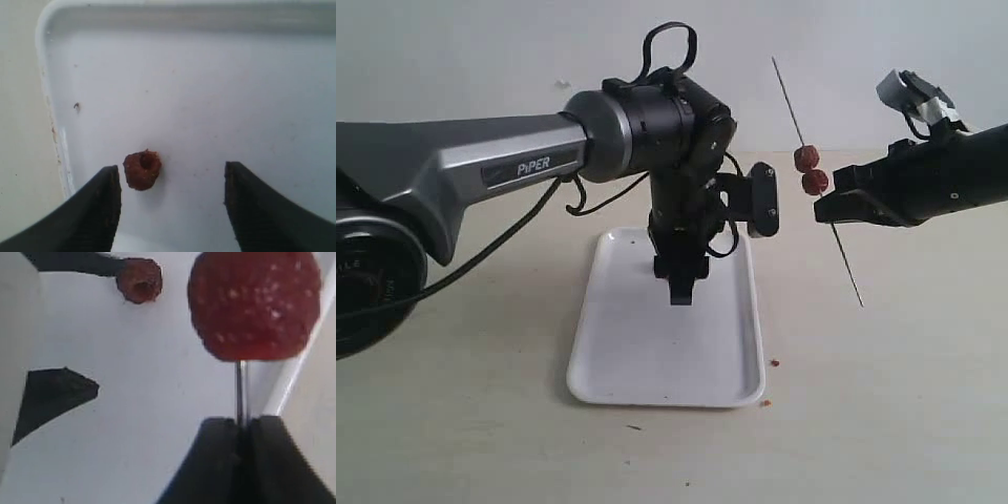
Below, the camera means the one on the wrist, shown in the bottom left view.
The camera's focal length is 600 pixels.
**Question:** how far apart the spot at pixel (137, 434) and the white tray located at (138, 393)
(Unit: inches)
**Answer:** 0.8 in

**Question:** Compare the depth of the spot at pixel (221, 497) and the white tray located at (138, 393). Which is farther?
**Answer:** the white tray located at (138, 393)

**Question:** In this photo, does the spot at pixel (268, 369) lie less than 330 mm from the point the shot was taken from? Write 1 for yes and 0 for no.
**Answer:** 1

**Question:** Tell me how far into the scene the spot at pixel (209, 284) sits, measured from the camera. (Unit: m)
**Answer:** 0.105 m

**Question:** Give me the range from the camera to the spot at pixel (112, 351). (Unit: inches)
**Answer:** 12.4 in

